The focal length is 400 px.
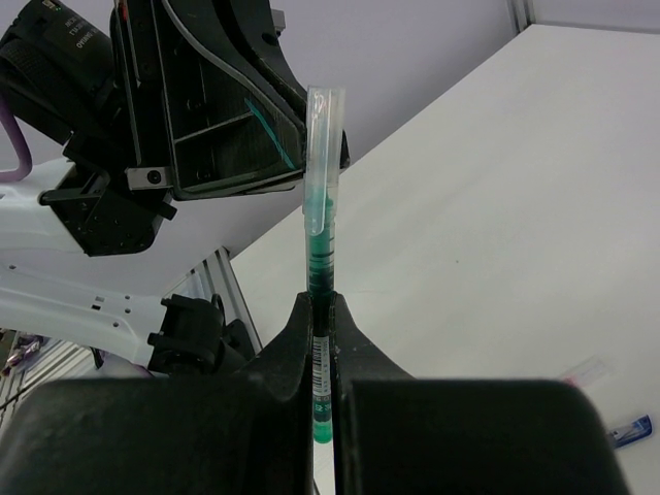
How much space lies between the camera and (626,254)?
391 millimetres

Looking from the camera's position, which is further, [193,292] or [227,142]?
[193,292]

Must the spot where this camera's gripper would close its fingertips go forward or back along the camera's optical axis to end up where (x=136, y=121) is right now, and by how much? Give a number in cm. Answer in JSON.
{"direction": "forward", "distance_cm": 2.9}

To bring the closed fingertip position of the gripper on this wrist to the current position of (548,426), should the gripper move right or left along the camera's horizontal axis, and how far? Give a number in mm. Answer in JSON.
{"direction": "right", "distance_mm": 19}

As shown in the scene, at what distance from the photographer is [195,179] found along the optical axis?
0.175m

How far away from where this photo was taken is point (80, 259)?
68.5 centimetres

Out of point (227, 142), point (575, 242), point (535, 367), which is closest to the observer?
point (227, 142)

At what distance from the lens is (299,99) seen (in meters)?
0.140

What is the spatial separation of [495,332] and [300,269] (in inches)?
12.02

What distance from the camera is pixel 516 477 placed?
0.030 m

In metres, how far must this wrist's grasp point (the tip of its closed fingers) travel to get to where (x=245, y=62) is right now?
0.095

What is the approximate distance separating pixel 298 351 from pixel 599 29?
2.633ft

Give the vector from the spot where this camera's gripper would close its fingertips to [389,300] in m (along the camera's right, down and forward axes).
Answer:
(0.077, 0.044, 0.350)

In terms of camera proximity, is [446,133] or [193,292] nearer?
[446,133]

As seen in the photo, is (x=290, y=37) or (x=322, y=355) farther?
(x=290, y=37)

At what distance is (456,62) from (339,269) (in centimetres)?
49.5

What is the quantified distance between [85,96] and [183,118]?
3.79 inches

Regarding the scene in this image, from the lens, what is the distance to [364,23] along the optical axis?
0.672 m

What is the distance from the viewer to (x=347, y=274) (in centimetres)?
56.4

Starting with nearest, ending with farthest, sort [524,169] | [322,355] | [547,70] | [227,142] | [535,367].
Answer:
[322,355] < [227,142] < [535,367] < [524,169] < [547,70]

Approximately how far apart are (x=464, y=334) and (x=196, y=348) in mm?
283

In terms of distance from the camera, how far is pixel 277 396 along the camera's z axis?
0.138 feet

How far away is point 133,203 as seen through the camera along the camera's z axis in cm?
27.2

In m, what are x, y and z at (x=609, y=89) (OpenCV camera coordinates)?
(0.379, -0.214, 0.537)

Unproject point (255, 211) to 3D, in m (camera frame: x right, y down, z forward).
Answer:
(-0.139, -0.070, 0.771)

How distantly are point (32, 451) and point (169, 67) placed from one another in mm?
170

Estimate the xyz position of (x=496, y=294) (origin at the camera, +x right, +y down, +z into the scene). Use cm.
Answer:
(18.1, 4.9, 43.3)
